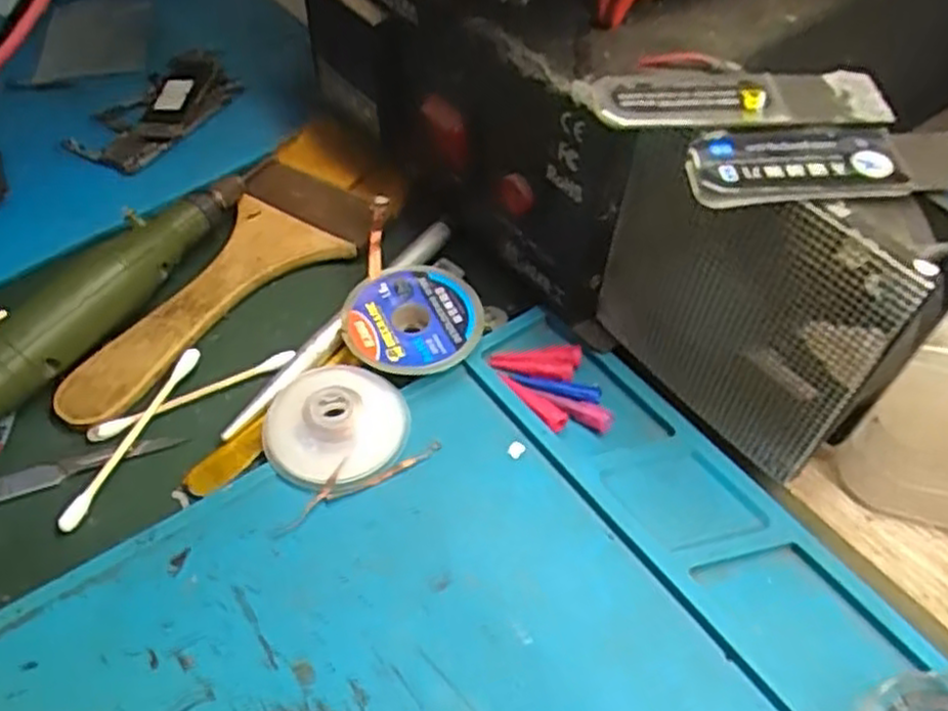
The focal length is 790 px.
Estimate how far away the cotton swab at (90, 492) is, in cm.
24.8
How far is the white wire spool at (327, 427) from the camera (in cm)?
24.2
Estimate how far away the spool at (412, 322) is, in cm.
26.0
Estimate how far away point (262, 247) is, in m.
0.269
